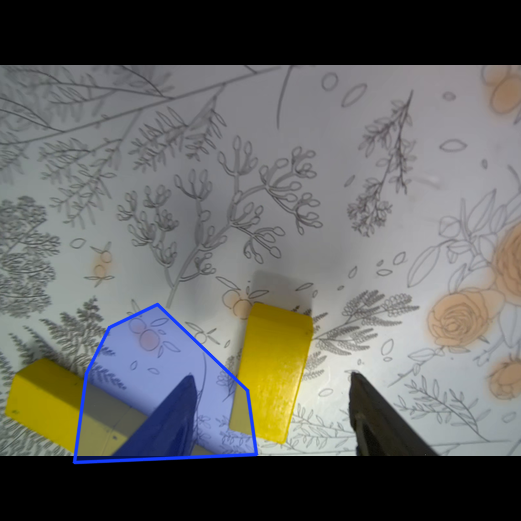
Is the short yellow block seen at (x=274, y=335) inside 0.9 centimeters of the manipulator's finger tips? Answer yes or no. No.
